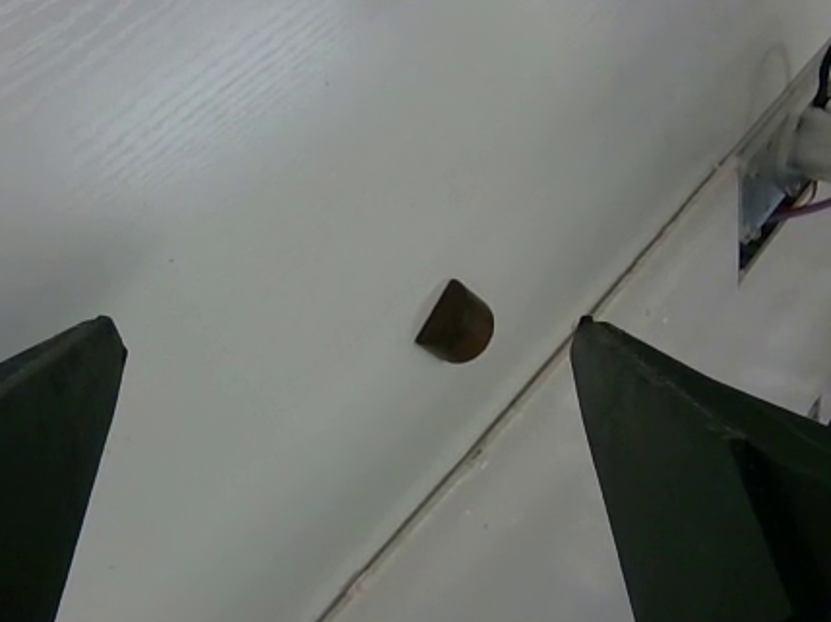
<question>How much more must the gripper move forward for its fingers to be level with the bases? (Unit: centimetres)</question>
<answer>11.9 cm or so.</answer>
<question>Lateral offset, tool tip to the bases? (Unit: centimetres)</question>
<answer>Around 4.5 cm right.</answer>
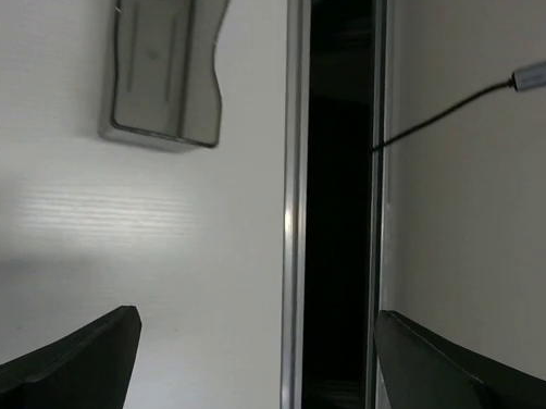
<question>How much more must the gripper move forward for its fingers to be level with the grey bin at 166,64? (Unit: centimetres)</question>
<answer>25.8 cm or so.</answer>
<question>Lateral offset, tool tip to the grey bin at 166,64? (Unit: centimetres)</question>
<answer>Around 7.0 cm left.</answer>
